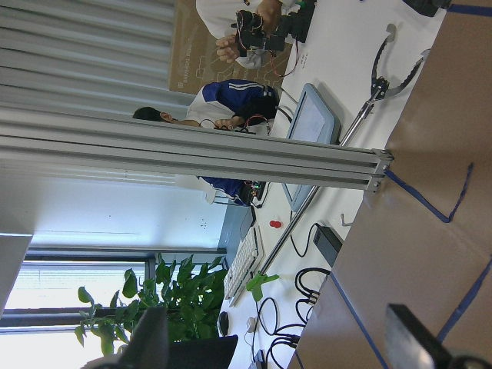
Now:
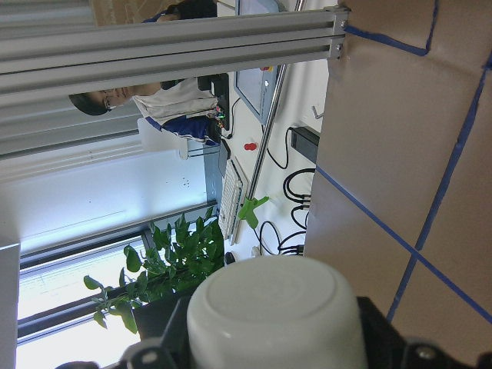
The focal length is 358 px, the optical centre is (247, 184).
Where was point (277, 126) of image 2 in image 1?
[306, 217]
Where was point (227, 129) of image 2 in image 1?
[258, 199]
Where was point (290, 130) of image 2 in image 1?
[316, 225]
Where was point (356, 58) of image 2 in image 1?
[389, 198]
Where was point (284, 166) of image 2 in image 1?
[301, 254]
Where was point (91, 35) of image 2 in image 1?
[180, 134]
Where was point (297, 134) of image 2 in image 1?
[321, 233]
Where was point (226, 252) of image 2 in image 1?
[222, 311]
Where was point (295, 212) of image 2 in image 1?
[300, 304]
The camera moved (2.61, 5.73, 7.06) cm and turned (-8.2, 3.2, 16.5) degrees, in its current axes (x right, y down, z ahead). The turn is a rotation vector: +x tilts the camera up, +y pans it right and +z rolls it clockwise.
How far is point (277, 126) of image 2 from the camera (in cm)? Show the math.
In image 1: (306, 217)
Lens distortion: small
Corrected for the turn = (306, 217) rotated by (8.2, -3.2, -16.5) degrees = (285, 151)
Parallax in y = 151 − 126 = 25 px
Pixels from centre = 151 − 184 = -33 px
Depth = (focal length × move down − pixels from centre × move ahead) ÷ parallax = (358 × 5.73 − (-33) × 7.06) ÷ 25 = (2051.34 − (-232.98)) ÷ 25 = 2284.32 ÷ 25 = 91.4 cm
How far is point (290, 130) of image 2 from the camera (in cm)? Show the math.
In image 1: (316, 225)
Lens distortion: small
Corrected for the turn = (316, 225) rotated by (8.2, -3.2, -16.5) degrees = (297, 156)
Parallax in y = 156 − 130 = 26 px
Pixels from centre = 156 − 184 = -28 px
Depth = (focal length × move down − pixels from centre × move ahead) ÷ parallax = (358 × 5.73 − (-28) × 7.06) ÷ 26 = (2051.34 − (-197.68)) ÷ 26 = 2249.02 ÷ 26 = 86.5 cm
